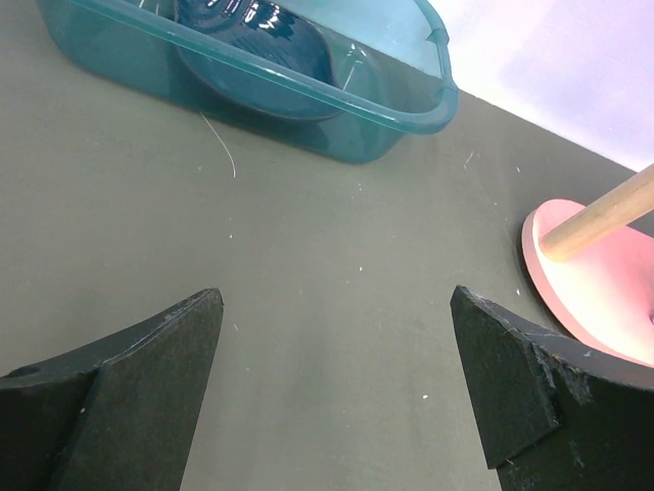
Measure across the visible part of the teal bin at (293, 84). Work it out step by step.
True size ≈ 28.9 cm
Edge pixels: (117, 81), (453, 81)
Size in pixels = 453 − 117 = 336 px
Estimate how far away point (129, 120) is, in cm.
31.0
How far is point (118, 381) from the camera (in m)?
0.082
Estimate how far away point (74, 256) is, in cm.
24.3
